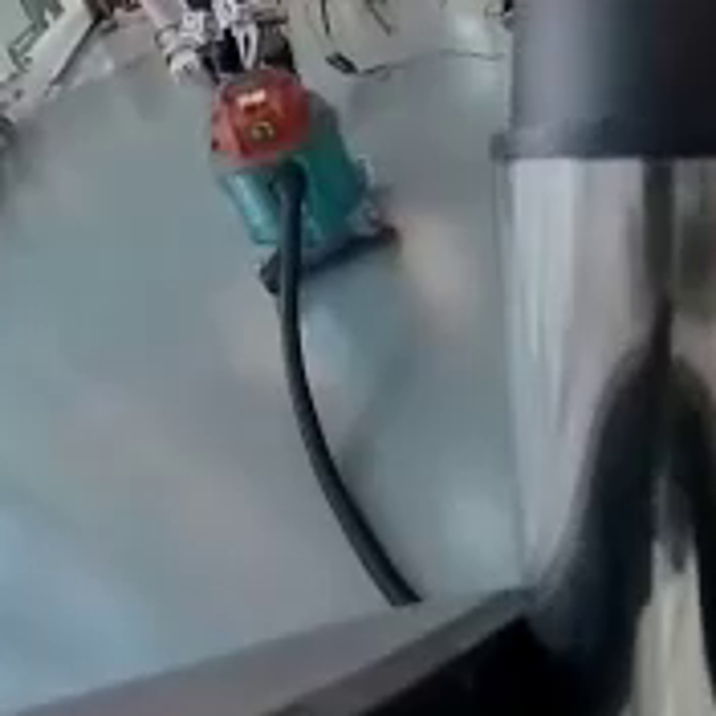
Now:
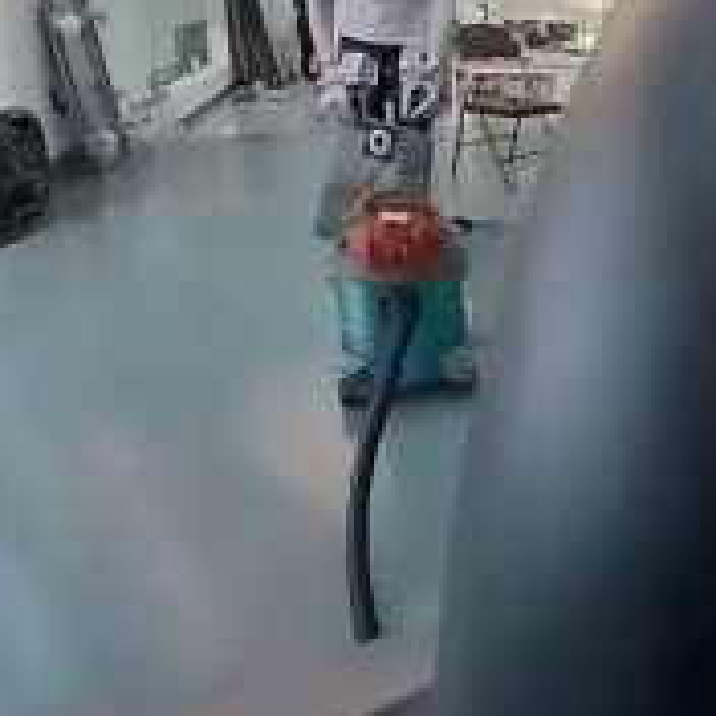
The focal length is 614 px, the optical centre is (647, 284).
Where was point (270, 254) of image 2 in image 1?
[175, 174]
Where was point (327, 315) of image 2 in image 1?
[232, 214]
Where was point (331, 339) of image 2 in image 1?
[243, 235]
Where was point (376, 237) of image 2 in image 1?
[239, 125]
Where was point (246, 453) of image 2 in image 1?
[201, 365]
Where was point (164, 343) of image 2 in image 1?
[103, 295]
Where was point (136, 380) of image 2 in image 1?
[89, 339]
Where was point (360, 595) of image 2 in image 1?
[327, 453]
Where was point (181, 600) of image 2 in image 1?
[181, 511]
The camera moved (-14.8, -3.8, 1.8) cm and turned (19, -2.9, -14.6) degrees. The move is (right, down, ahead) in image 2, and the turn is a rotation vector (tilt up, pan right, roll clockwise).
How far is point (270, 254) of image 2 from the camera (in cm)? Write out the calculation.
Same point in image 1: (175, 174)
Lens distortion: too large to triangulate
Depth by eye ≈ 199.0 cm
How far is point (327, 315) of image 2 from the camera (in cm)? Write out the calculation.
Same point in image 1: (232, 214)
Lens distortion: too large to triangulate
Depth by eye ≈ 166.0 cm
